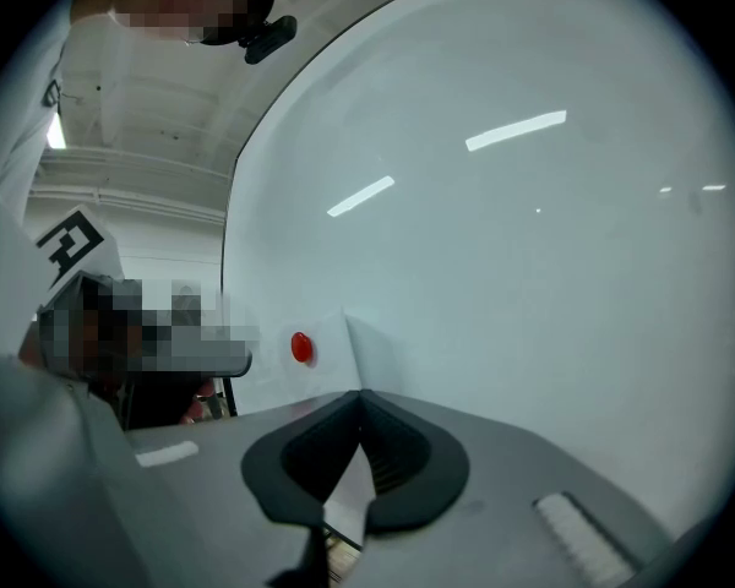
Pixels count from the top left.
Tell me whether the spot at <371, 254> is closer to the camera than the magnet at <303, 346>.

Yep

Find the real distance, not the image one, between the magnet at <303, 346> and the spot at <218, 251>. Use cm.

353 cm

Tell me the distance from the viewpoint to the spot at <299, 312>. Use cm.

18 cm

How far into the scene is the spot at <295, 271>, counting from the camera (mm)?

184 mm

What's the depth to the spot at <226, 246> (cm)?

39 cm

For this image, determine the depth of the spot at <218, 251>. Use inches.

102 in

